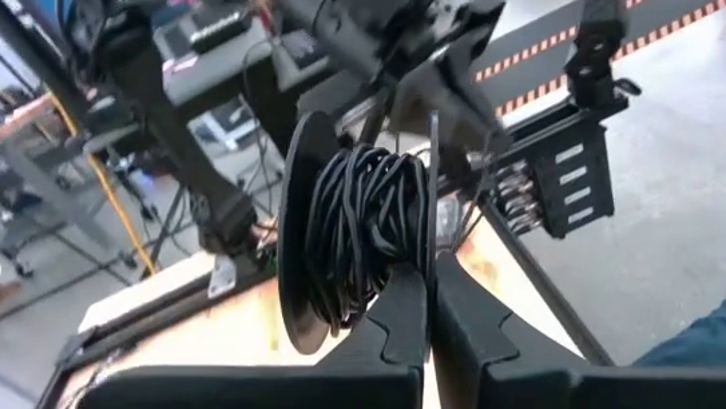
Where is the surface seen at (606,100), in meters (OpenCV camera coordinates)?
(0.370, -0.158, 0.635)

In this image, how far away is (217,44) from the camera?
1249 millimetres

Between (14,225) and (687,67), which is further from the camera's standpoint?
(14,225)

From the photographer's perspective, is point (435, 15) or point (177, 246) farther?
point (177, 246)

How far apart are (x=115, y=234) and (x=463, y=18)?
3260 mm

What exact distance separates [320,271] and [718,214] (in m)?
1.54

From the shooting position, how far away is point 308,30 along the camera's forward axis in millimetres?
296

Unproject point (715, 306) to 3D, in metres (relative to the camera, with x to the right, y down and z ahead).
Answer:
(0.894, 0.259, 1.034)

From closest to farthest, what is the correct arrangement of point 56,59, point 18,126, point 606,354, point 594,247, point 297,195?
point 297,195 → point 606,354 → point 56,59 → point 594,247 → point 18,126

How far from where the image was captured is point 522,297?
19.48 inches

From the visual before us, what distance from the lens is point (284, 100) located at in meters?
1.03

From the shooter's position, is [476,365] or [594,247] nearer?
[476,365]

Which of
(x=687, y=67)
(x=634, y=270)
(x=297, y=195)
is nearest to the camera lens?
(x=297, y=195)

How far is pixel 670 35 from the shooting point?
6.798 ft

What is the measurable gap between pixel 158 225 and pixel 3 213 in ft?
4.41

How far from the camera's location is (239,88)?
3.303 feet

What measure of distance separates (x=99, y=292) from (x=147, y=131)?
2.63 meters

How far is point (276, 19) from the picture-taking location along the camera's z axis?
0.32 m

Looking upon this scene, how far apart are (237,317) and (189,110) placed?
0.54m

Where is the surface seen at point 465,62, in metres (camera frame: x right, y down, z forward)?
(0.069, -0.095, 0.286)

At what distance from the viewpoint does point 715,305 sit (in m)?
1.04

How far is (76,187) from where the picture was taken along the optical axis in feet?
10.63

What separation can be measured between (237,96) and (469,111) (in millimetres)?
848
